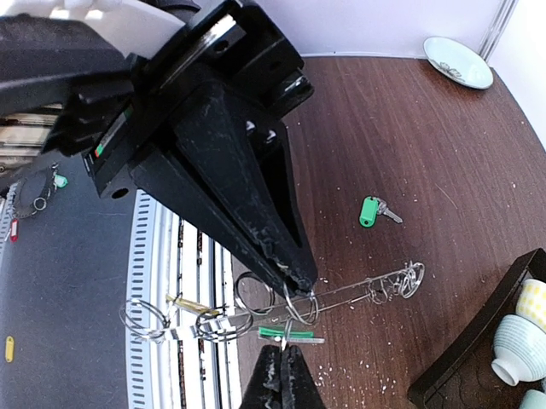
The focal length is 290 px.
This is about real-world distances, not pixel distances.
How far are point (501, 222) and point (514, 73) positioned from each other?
446mm

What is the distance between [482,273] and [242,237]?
0.431 meters

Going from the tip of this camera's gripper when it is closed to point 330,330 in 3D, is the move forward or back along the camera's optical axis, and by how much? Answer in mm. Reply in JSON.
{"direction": "forward", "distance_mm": 253}

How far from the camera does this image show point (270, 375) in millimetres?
72

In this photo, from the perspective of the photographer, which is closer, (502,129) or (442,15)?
(502,129)

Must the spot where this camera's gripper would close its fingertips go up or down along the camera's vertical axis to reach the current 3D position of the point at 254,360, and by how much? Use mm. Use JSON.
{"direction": "down", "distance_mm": 146}

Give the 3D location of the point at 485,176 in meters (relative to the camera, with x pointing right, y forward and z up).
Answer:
(0.381, 0.436, 0.047)

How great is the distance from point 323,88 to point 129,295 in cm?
49.7

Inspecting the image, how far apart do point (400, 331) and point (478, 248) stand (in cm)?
18.7

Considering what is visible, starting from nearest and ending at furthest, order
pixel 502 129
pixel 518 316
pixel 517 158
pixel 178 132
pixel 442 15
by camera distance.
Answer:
1. pixel 178 132
2. pixel 518 316
3. pixel 517 158
4. pixel 502 129
5. pixel 442 15

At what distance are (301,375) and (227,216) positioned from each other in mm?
57

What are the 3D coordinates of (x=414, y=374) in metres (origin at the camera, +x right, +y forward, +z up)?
(0.183, 0.309, -0.229)

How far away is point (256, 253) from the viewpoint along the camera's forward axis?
0.102 meters

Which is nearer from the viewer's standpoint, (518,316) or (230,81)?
(230,81)

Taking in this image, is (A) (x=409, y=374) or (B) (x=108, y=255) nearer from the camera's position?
(A) (x=409, y=374)

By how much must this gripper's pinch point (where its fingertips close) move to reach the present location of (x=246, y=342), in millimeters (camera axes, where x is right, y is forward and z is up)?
(-40, 250, -126)

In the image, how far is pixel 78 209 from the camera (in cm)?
43.1

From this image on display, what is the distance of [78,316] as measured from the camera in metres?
0.350

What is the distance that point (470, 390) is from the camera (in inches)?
10.99

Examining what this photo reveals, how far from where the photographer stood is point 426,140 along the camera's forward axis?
472 mm

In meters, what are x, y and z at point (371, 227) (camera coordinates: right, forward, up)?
(0.137, 0.405, -0.037)

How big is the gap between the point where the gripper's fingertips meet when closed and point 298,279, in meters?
0.029

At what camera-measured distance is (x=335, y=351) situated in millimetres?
333

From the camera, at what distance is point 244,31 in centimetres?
9.0

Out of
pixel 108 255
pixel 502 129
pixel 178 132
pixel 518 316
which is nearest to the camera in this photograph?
pixel 178 132

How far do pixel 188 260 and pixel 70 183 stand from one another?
29.9 centimetres

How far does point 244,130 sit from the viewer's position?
96 mm
